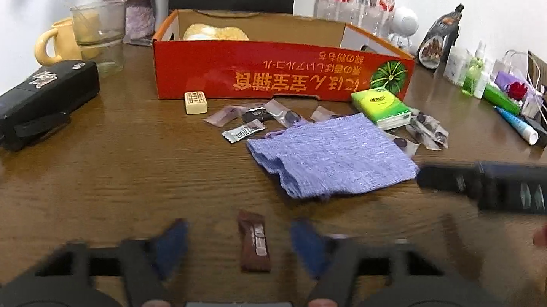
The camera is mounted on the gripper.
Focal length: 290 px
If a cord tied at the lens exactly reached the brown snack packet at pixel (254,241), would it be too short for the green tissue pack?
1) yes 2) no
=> 1
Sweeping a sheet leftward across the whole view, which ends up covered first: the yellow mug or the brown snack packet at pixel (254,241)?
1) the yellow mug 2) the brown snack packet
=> 2
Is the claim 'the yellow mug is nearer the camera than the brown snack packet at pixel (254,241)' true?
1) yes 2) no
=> 2
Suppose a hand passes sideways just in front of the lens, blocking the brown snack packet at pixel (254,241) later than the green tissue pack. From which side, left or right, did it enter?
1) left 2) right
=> 2
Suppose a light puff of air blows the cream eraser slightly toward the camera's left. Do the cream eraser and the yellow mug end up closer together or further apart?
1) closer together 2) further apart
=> 1
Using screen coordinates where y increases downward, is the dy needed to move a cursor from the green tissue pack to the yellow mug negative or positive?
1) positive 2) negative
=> 2
